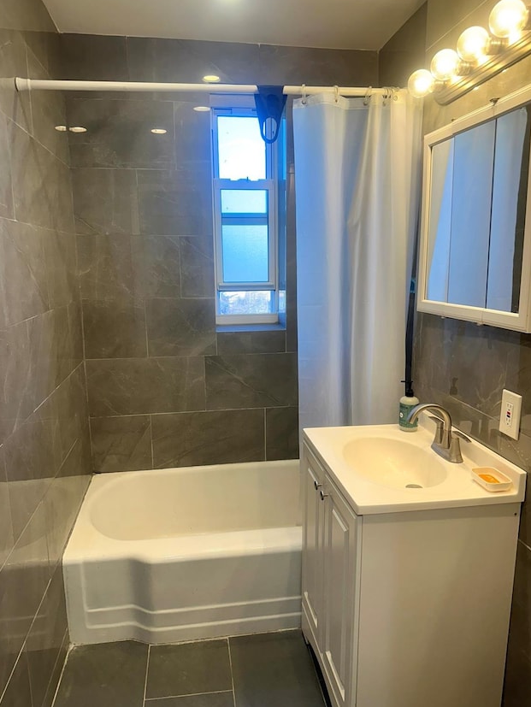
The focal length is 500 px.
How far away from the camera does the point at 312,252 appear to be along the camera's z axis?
198 cm

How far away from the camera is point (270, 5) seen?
200 centimetres

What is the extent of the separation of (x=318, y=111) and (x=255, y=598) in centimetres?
194

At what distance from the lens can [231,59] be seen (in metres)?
2.37

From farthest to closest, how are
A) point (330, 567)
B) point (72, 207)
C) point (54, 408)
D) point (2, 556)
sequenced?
1. point (72, 207)
2. point (54, 408)
3. point (330, 567)
4. point (2, 556)

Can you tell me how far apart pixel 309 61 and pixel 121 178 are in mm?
1073

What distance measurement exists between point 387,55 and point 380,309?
128cm

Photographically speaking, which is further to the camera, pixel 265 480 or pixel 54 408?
pixel 265 480

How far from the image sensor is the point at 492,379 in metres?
1.50

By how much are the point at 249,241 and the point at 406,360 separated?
113 centimetres

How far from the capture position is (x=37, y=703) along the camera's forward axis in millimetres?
1544

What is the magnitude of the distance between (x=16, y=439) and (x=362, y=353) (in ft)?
4.32

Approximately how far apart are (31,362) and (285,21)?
1765 millimetres

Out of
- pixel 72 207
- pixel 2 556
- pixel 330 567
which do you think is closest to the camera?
pixel 2 556

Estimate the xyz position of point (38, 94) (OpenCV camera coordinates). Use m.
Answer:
(-0.83, -0.95, 1.83)

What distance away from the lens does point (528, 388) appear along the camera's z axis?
1.34m

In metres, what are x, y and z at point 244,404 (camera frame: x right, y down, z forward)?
(-0.12, 0.28, 2.68)

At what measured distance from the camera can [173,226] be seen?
2.45m

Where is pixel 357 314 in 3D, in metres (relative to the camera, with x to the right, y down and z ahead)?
(0.38, -0.16, 2.05)

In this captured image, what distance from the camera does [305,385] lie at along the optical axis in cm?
209

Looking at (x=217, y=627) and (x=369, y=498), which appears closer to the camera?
(x=369, y=498)

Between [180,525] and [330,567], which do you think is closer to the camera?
[330,567]

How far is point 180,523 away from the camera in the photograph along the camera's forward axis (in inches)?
105
